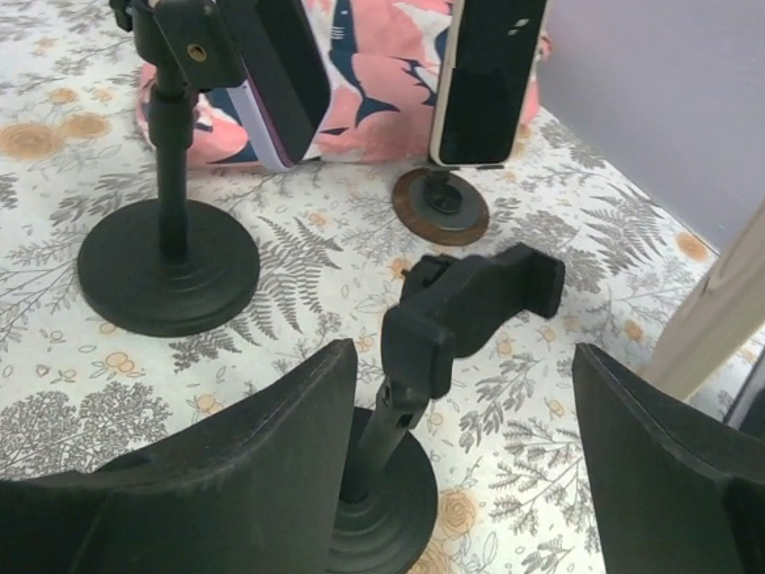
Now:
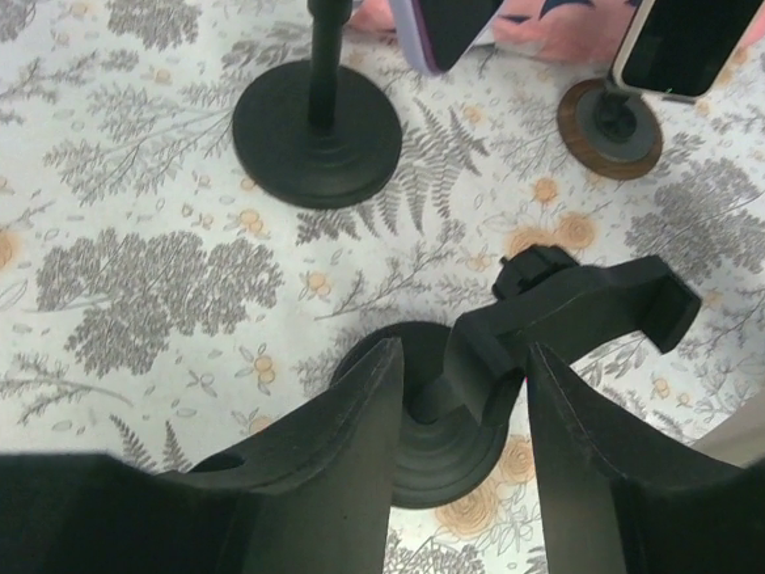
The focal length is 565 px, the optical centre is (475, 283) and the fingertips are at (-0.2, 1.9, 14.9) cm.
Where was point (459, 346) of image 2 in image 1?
[394, 333]
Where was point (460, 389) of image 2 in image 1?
[402, 376]
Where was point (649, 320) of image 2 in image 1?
[530, 299]
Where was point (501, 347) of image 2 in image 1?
[431, 322]
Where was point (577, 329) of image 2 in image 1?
[482, 303]
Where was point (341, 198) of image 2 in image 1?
[212, 316]
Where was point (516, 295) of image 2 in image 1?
[425, 288]
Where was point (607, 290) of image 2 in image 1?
[493, 268]
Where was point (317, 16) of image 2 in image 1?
[159, 146]
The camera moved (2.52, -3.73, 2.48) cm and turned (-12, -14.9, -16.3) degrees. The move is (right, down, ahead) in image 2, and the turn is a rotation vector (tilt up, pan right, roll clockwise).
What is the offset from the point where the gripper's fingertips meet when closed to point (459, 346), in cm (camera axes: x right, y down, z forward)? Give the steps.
Match in image 1: (394, 333)
Lens distortion: small
Corrected for the turn = (394, 333) rotated by (12, 14.9, 16.3) degrees = (546, 211)
Parallax in y = 211 - 346 = -135 px
Pixels from centre = 211 - 283 = -72 px
Depth = (focal length × move down - pixels from centre × move ahead) / parallax = (565 × (-3.73) - (-72) × 2.48) / (-135) = (-2107.45 - (-178.56)) / (-135) = -1928.89 / (-135) = 14.3 cm
Right of the camera = (x - centre x) × depth / focal length = (459 - 475) × 14.3 / 565 = -0.4 cm
Down from the camera = (y - centre y) × depth / focal length = (346 - 283) × 14.3 / 565 = 1.6 cm
Offset = (right, down, depth) - fingertips = (-0.4, 1.6, 14.3) - (-0.2, 1.9, 14.9) = (-0.2, -0.3, -0.6) cm
Would the fingertips close on that exact spot? yes
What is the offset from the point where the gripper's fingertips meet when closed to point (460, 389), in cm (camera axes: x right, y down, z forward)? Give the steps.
Match in image 1: (402, 376)
Lens distortion: small
Corrected for the turn = (402, 376) rotated by (12, 14.9, 16.3) degrees = (542, 255)
Parallax in y = 255 - 389 = -134 px
Pixels from centre = 255 - 283 = -28 px
Depth = (focal length × move down - pixels from centre × move ahead) / parallax = (565 × (-3.73) - (-28) × 2.48) / (-134) = (-2107.45 - (-69.44)) / (-134) = -2038.01 / (-134) = 15.2 cm
Right of the camera = (x - centre x) × depth / focal length = (460 - 475) × 15.2 / 565 = -0.4 cm
Down from the camera = (y - centre y) × depth / focal length = (389 - 283) × 15.2 / 565 = 2.9 cm
Offset = (right, down, depth) - fingertips = (-0.4, 2.9, 15.2) - (-0.2, 1.9, 14.9) = (-0.2, 1.0, 0.3) cm
Would the fingertips close on that exact spot? yes
